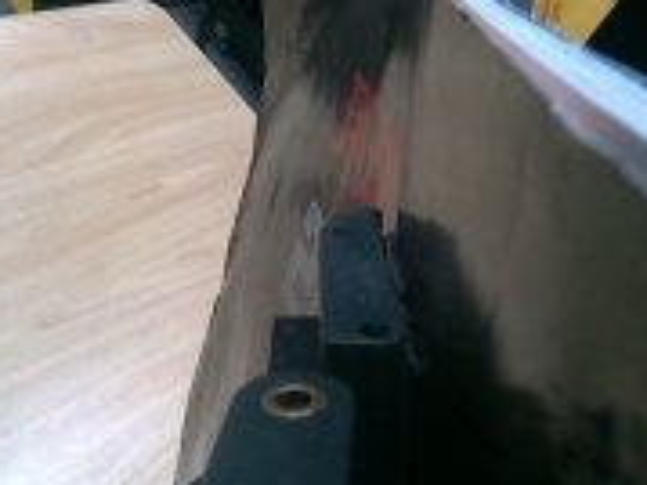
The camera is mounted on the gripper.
**Any idea how far the spot at (x=117, y=179) is from the spot at (x=319, y=392)? (Unit: centimetres) Tell me briefly.**
Straight line: 51.3 centimeters.

**how far away is the spot at (x=12, y=63) from the camera in this shot
(Unit: centimetres) Tell me briefly.**
That's 57.5 centimeters.

**How far into the scene is the spot at (x=319, y=392), counting from the camera? (Unit: centimetres) Tell me briefly.**
Close to 7.4 centimeters.

**distance from the spot at (x=12, y=63) to the spot at (x=92, y=66)? (Unit: centimetres) Tell me briefly.**
6.3 centimeters

**How far are the spot at (x=157, y=251) and the spot at (x=168, y=305) from each other? (Unit: centimetres) Tell me briefly.**
Somewhere around 4.3 centimeters.

**What's the depth of the spot at (x=92, y=66) in this frame? (Unit: centimetres) Tell me briefly.**
It's roughly 61.8 centimeters from the lens.

**Say whether the spot at (x=168, y=305) is located less than 20 centimeters from the camera that shot this.**
no

